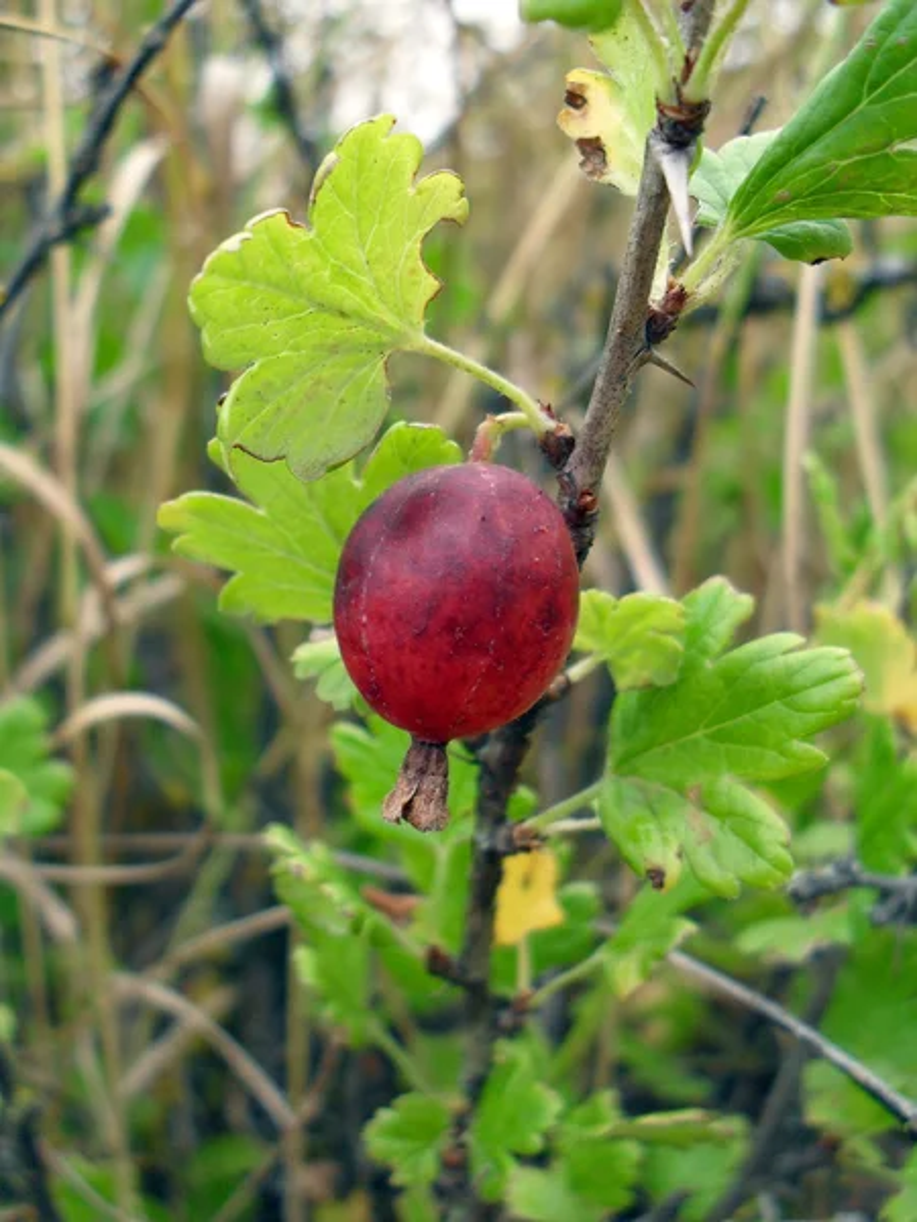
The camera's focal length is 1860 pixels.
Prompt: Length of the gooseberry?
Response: My estimate is 0.022 m.

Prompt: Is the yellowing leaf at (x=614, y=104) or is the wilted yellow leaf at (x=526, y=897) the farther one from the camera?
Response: The wilted yellow leaf is more distant.

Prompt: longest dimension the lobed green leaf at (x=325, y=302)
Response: Approximately 0.021 m.

